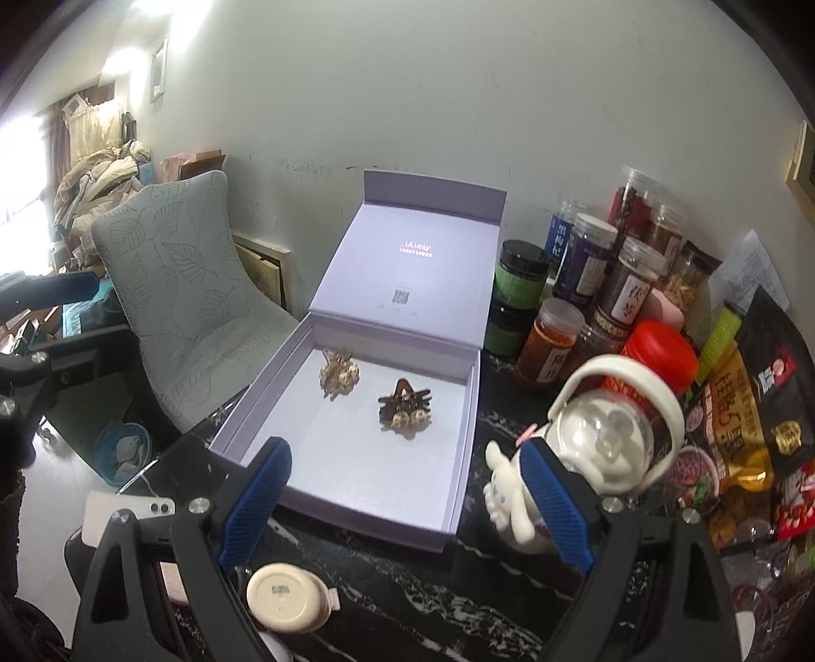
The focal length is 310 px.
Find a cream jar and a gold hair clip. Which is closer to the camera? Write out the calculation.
Cream jar: pixel (286, 596), depth ~ 14.9 cm
Gold hair clip: pixel (339, 377), depth ~ 35.8 cm
Depths: 14.9 < 35.8
Answer: cream jar
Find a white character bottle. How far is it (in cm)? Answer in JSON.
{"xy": [596, 448], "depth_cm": 15.7}
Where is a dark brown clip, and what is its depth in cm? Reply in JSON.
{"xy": [405, 410], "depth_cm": 33.2}
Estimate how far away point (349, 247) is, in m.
0.429
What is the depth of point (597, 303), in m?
0.350
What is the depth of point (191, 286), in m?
0.694
